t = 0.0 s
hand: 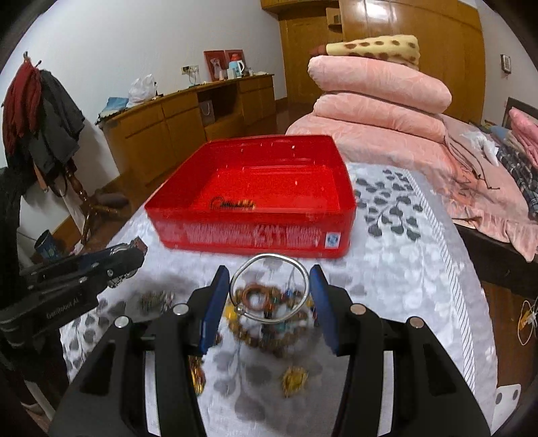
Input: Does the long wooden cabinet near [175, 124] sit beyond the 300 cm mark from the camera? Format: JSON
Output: {"result": false}
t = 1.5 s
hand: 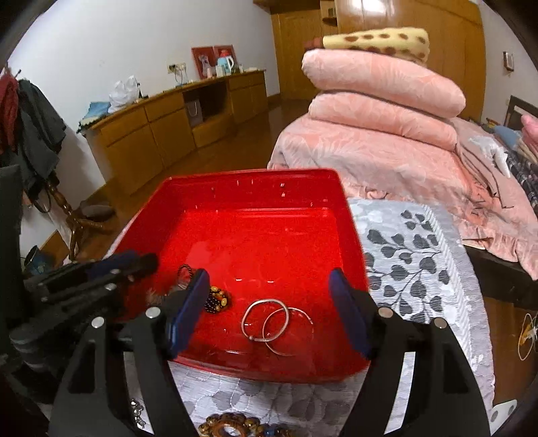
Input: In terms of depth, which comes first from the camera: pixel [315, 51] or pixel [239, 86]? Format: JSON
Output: {"result": "pixel [315, 51]"}
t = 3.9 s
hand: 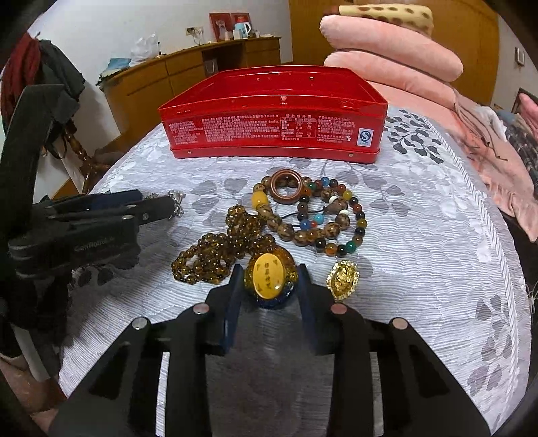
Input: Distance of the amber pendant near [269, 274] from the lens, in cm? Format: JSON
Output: {"result_cm": 11.0}
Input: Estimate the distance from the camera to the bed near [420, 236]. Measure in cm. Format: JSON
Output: {"result_cm": 13.3}
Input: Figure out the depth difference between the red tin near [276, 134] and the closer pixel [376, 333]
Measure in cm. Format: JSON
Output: {"result_cm": 12.7}
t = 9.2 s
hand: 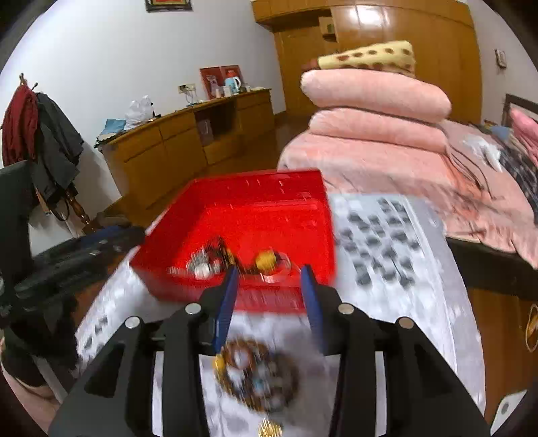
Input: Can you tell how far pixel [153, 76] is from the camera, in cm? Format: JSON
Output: {"result_cm": 144.6}
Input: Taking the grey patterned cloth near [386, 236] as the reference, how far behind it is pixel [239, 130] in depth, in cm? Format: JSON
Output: {"result_cm": 186.4}
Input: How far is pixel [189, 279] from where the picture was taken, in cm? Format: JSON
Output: {"result_cm": 19.1}
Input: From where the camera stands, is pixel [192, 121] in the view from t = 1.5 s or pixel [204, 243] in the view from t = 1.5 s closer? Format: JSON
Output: {"result": "pixel [204, 243] in the view from t = 1.5 s"}
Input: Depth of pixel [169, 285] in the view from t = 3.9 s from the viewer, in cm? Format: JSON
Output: {"result_cm": 12.6}
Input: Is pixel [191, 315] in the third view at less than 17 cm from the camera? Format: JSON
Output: {"result": true}
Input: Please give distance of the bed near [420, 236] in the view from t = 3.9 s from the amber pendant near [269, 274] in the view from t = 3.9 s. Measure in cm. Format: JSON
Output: {"result_cm": 12.4}
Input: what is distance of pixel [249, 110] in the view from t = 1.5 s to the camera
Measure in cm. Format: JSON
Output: {"result_cm": 217.8}
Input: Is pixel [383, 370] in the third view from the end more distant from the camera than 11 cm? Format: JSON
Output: {"result": false}
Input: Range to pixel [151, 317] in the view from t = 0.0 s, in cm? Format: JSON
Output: {"result_cm": 18.1}
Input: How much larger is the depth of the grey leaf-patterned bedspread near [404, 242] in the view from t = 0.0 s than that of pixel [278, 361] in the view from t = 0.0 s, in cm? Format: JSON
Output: {"result_cm": 7.8}
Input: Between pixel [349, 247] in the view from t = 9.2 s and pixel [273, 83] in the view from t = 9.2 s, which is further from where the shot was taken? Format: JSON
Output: {"result": "pixel [273, 83] in the view from t = 9.2 s"}
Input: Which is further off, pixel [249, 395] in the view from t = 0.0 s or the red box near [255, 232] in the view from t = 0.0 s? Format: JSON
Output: {"result": "red box near [255, 232] in the view from t = 0.0 s"}
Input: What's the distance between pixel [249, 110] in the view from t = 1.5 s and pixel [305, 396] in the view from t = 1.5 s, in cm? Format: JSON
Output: {"result_cm": 252.3}
